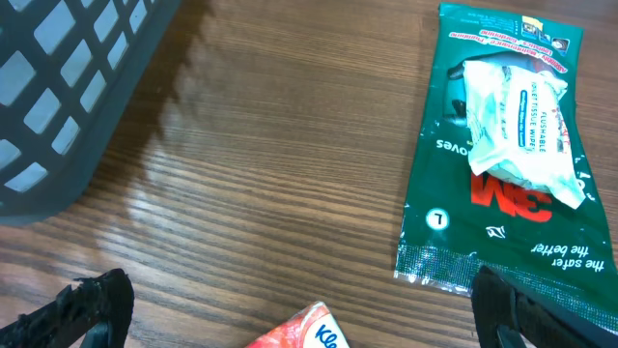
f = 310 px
TCP to the red-and-white packet along tool axis (millimetres) = 42
fingers-to-red-and-white packet vertical offset, tool frame (millimetres) = down by 76
